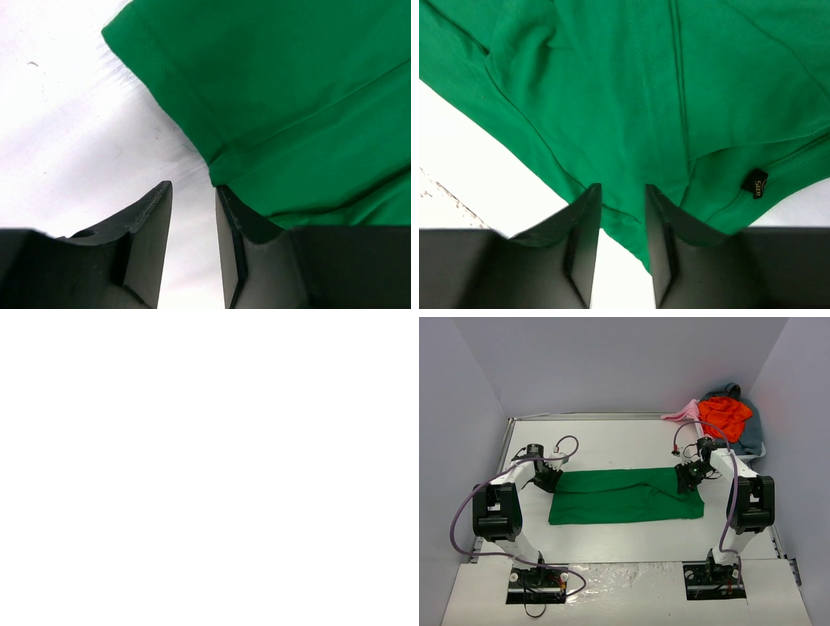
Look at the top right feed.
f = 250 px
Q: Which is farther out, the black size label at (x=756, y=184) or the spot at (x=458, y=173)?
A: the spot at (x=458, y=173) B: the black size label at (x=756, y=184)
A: A
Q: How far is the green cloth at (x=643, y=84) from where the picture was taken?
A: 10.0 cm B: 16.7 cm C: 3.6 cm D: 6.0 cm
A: B
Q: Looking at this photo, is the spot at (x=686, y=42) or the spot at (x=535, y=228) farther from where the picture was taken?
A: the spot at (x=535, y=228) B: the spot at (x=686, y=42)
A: B
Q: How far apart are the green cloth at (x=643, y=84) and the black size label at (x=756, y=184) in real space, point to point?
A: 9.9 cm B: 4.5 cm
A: A
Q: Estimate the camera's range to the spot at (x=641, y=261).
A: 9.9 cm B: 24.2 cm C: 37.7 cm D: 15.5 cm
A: B
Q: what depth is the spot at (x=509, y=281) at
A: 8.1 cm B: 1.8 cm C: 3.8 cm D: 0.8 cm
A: C
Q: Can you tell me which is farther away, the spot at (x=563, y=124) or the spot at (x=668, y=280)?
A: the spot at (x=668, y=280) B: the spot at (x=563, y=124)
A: B
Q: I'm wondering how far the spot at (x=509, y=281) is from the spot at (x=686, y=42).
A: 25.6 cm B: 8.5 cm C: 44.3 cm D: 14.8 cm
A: D
